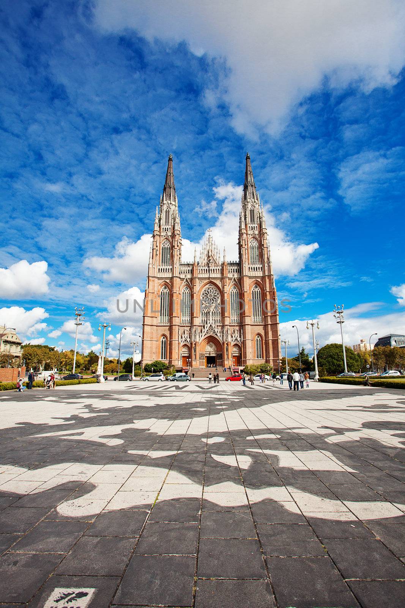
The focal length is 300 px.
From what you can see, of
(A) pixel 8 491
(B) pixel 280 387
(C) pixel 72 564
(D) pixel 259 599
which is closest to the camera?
(D) pixel 259 599

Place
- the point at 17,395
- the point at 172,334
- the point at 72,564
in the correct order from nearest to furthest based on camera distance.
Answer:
the point at 72,564 < the point at 17,395 < the point at 172,334

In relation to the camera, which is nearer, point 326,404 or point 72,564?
point 72,564

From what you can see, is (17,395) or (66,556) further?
(17,395)

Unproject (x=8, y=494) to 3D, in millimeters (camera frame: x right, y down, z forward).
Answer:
(-2561, 2519, 3965)

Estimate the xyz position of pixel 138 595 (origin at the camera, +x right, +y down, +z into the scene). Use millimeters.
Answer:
(-463, 2117, 2182)

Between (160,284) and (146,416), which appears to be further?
(160,284)

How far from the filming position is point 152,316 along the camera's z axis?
55.8m

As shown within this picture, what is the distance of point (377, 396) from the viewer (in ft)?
53.7

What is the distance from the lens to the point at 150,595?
219 cm

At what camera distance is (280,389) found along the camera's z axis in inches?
953

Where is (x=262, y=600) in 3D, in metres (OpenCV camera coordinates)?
(0.43, 2.11, 2.14)

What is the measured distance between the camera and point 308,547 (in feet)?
9.07

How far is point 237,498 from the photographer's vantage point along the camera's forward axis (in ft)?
12.5

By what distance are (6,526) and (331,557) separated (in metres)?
3.24

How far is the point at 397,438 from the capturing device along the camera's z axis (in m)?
6.73

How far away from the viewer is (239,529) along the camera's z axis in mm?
3076

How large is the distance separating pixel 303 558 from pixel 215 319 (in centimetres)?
5424

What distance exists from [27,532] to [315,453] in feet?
15.5

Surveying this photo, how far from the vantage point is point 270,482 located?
429 cm

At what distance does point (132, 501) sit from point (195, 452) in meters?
2.25

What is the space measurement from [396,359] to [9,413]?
6713 centimetres

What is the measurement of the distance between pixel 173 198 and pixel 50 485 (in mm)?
65686
